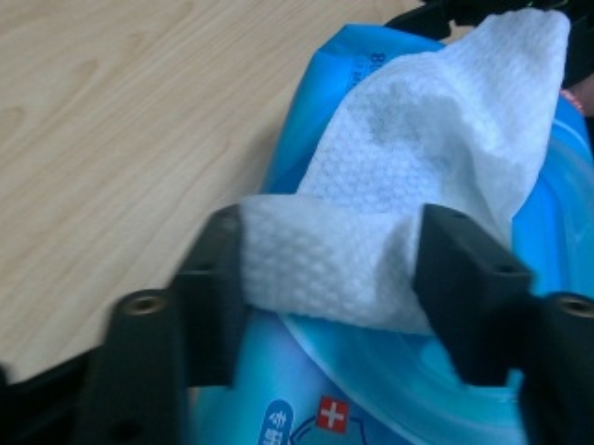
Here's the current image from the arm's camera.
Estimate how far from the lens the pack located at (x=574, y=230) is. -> about 114 millimeters
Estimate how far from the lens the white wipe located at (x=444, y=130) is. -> about 119 millimeters
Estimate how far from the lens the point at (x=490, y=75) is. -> about 128 millimeters
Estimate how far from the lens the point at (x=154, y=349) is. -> about 58 millimeters
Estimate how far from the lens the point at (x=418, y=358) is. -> about 93 millimeters
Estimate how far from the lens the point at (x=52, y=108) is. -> about 205 millimeters
